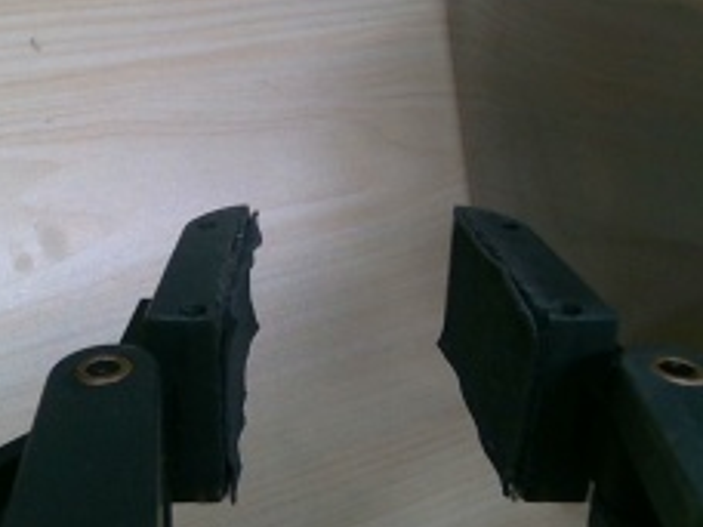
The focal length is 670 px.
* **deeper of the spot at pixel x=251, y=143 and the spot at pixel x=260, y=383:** The spot at pixel x=251, y=143.
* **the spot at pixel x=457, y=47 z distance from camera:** 9.1 in.
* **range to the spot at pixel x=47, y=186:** 6.8 in.
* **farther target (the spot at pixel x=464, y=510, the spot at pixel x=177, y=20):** The spot at pixel x=177, y=20.
